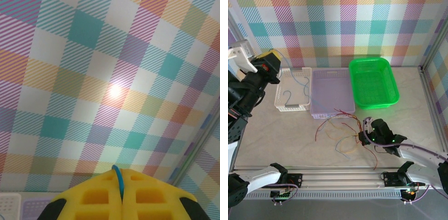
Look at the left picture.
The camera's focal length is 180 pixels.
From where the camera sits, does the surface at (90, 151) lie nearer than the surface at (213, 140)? Yes
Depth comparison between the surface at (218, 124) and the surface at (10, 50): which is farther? surface at (218, 124)
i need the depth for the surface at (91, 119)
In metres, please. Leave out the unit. 0.690
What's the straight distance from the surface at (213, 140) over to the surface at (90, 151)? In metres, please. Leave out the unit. 0.622
